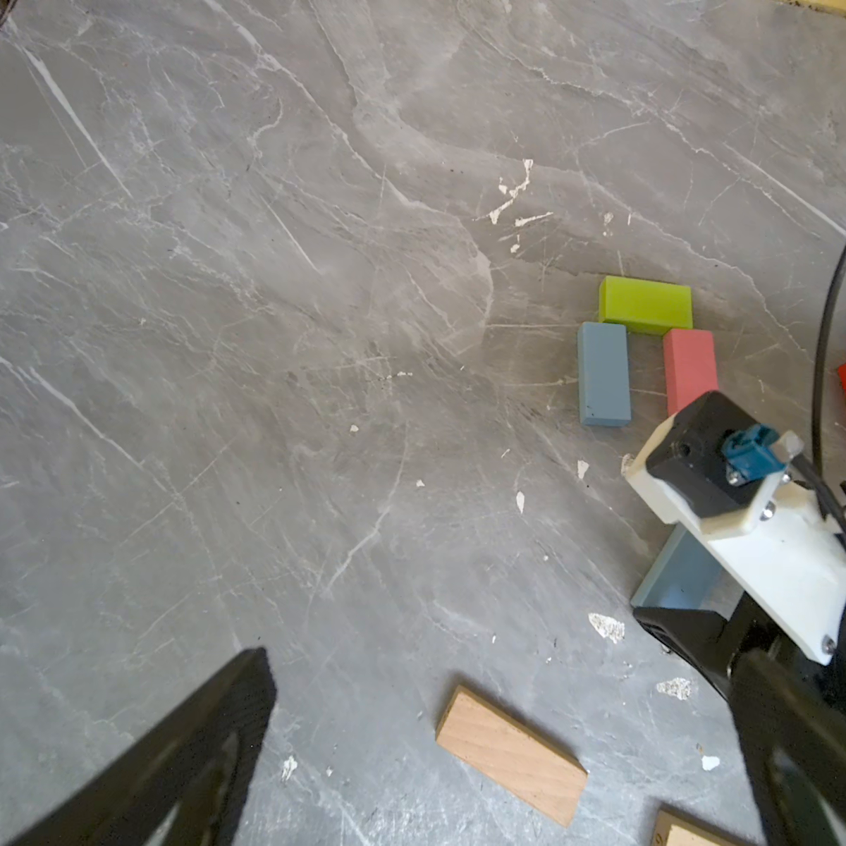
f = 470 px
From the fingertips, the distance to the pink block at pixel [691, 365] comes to 26 centimeters.
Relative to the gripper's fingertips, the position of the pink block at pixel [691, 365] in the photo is higher.
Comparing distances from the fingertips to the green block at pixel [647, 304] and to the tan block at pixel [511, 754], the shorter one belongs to the tan block.
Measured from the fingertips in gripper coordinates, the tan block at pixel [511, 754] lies 1 centimeter right, 16 centimeters down and 7 centimeters forward.
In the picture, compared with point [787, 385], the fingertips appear lower.
